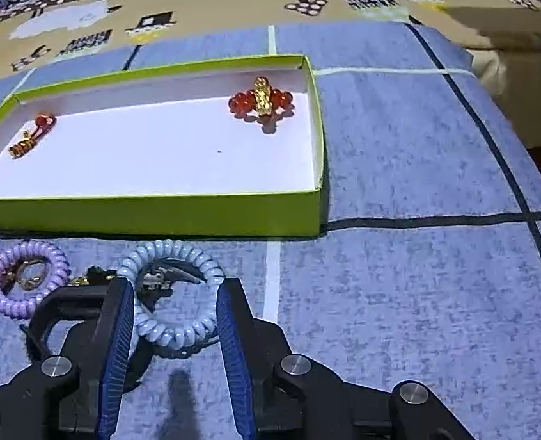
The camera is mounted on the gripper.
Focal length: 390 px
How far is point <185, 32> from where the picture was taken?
61 centimetres
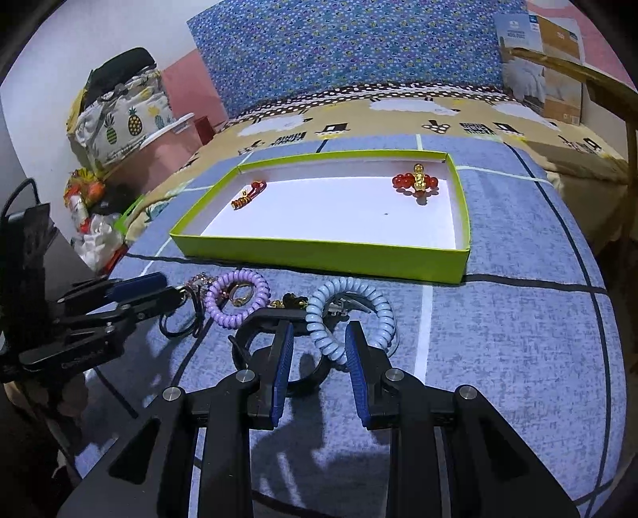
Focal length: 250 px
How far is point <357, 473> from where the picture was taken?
9 centimetres
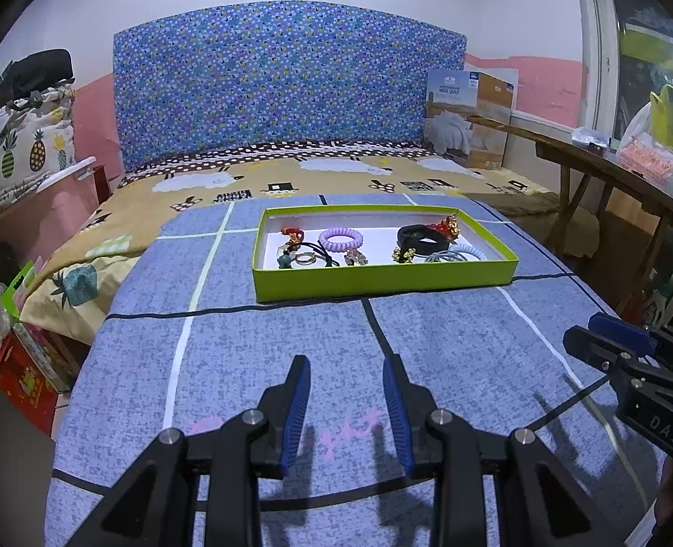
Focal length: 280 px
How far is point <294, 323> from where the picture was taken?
23 centimetres
